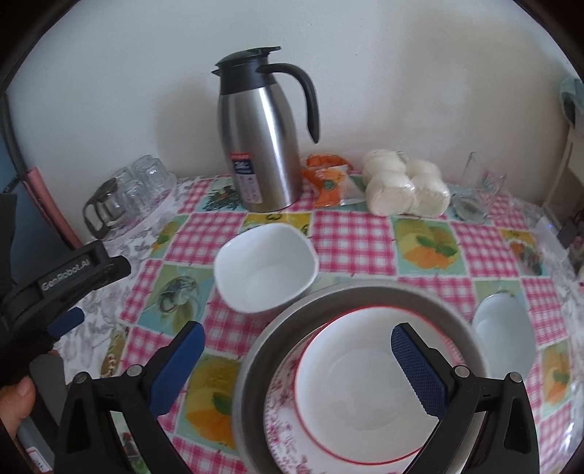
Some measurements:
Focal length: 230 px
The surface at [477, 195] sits 0.29 metres from the camera.
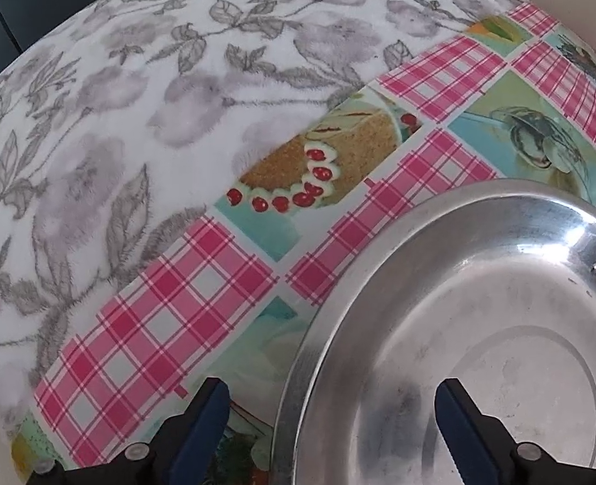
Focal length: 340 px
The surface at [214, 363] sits 0.13 metres from the camera.
